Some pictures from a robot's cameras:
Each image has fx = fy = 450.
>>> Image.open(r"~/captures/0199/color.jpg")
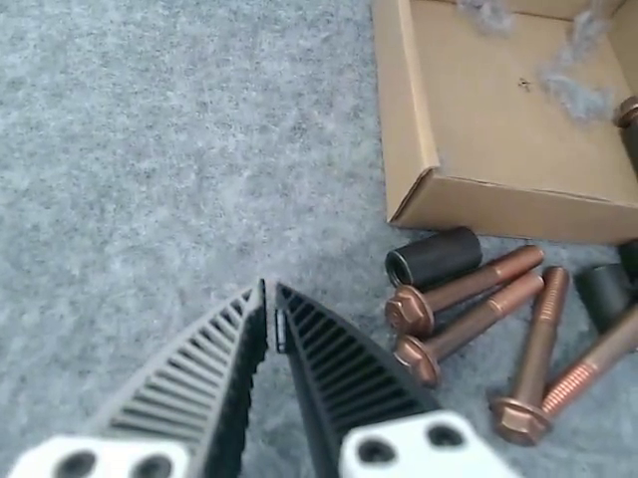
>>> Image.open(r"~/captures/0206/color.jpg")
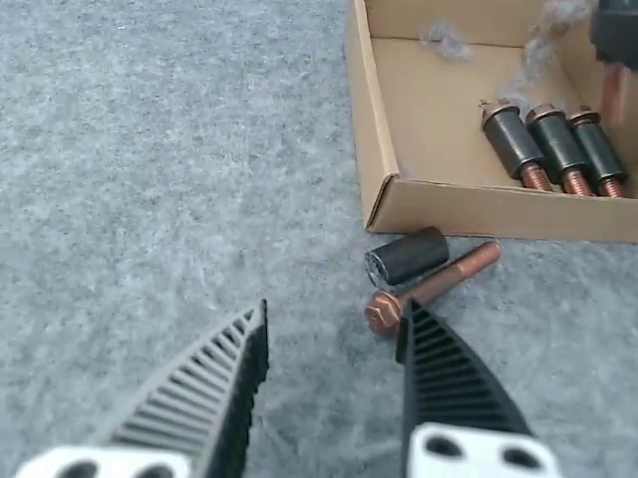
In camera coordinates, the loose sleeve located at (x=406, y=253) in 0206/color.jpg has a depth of 0.178 metres.
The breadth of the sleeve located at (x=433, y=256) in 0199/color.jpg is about 0.019 metres.
